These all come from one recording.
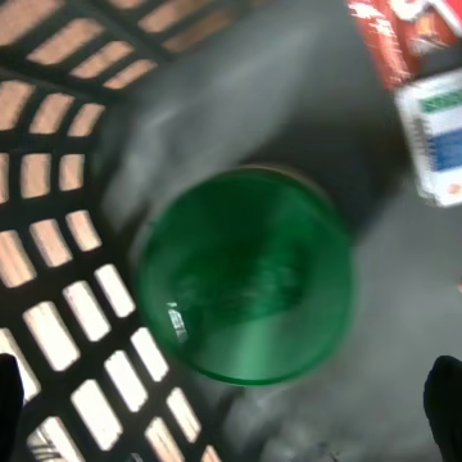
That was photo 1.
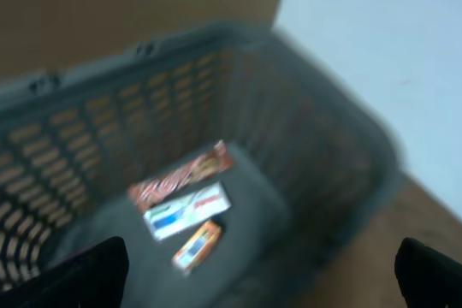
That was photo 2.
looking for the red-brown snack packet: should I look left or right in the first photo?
right
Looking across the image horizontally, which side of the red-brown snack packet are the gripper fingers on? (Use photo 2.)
right
